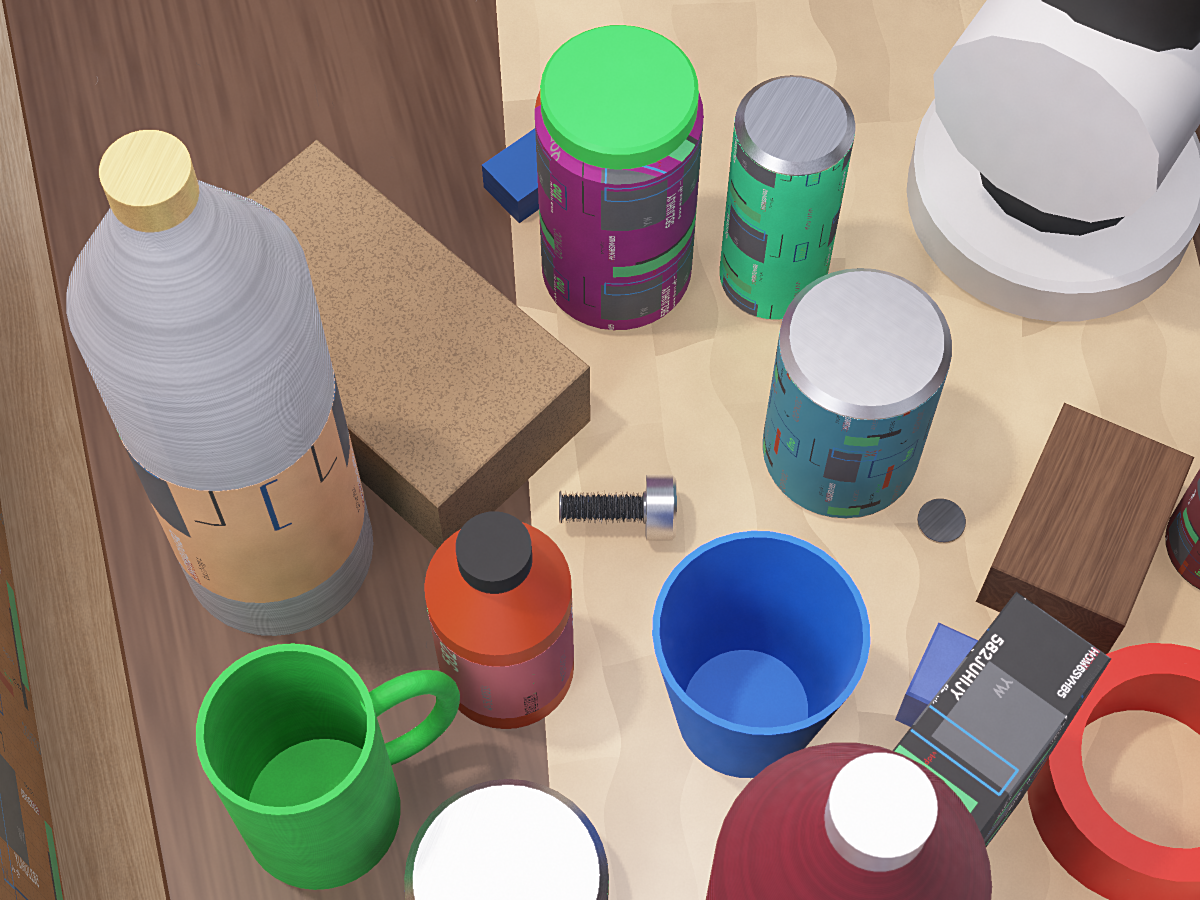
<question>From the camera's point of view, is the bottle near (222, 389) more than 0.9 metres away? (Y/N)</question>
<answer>N</answer>
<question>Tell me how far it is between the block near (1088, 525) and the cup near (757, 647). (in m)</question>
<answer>I'd say 0.157 metres.</answer>
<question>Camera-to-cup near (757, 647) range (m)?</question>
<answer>The depth is 0.918 metres.</answer>
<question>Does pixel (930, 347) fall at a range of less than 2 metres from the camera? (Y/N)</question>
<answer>Y</answer>
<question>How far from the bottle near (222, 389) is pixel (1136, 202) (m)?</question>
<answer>It's about 0.415 metres.</answer>
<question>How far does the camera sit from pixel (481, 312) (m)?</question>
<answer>Close to 0.939 metres.</answer>
